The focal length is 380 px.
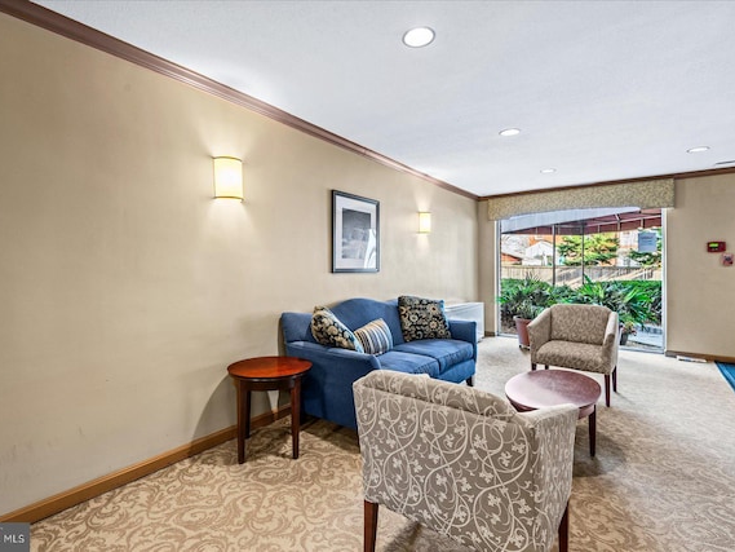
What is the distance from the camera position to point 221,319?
2556 mm

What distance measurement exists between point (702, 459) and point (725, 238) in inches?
141

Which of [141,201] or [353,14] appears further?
[141,201]

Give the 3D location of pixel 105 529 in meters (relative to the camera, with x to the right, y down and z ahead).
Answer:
(-1.21, 1.17, 1.70)

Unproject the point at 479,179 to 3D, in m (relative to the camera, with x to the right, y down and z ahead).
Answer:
(1.49, -1.29, 5.11)

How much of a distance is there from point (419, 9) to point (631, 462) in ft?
9.32

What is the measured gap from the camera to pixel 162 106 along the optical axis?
2.25m

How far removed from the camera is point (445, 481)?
4.23 ft

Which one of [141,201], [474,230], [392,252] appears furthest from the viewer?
[474,230]

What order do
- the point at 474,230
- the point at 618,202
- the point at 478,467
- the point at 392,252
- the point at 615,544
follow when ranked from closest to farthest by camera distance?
the point at 478,467 < the point at 615,544 < the point at 392,252 < the point at 618,202 < the point at 474,230

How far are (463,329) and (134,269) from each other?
116 inches

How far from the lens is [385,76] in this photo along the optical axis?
7.85 feet

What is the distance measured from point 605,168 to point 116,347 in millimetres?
5279

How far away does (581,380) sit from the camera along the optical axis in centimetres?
267

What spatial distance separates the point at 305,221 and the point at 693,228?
4.94 m

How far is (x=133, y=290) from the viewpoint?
2112 millimetres

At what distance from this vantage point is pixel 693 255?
4922 mm

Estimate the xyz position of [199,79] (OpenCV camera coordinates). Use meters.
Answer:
(-1.08, -1.26, 2.39)

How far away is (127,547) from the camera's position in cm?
160

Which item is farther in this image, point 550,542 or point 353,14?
point 353,14

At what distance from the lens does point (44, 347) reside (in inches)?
70.1

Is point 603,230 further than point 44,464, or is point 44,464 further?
point 603,230

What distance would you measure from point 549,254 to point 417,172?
2935mm
